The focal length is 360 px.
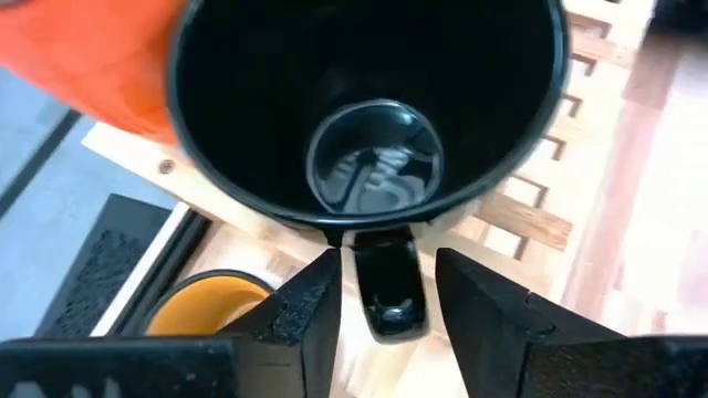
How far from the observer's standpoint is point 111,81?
131 mm

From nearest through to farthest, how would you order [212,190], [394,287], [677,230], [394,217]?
[394,217] < [394,287] < [212,190] < [677,230]

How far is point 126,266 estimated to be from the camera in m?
0.62

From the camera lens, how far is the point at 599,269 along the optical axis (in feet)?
1.04

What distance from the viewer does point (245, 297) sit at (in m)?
0.29

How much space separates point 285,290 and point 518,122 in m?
0.08

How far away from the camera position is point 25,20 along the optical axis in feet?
0.34

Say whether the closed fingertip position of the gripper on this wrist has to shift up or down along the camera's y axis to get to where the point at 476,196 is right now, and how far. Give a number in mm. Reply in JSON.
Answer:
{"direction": "up", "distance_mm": 20}

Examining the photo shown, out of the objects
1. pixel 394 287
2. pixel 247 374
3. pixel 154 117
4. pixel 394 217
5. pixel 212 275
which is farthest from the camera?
pixel 212 275

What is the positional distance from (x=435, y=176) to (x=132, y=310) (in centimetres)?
31.4

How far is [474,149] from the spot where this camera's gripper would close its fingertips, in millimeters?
56

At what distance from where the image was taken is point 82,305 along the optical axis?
604 mm

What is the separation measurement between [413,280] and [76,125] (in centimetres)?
176.8

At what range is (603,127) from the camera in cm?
17.7

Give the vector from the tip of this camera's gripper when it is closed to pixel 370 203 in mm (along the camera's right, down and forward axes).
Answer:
(-5, -18, 43)

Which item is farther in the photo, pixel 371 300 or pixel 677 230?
pixel 677 230

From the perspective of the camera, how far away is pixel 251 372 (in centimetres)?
3.9

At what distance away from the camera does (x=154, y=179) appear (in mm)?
193

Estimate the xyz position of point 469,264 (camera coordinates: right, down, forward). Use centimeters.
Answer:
(2.9, 1.6, 9.2)

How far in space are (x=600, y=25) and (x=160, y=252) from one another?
1.266 ft

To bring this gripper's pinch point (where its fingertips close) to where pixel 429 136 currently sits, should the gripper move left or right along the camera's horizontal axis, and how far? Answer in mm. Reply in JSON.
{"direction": "right", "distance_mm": 22}

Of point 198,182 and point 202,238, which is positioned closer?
point 198,182

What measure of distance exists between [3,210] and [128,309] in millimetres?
1477

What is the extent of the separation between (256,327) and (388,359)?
28.0cm

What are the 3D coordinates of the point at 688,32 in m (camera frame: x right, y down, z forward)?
(0.363, -0.187, 0.390)

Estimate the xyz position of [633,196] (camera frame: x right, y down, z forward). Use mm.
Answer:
(262, -6, 337)

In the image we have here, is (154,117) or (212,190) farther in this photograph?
(212,190)
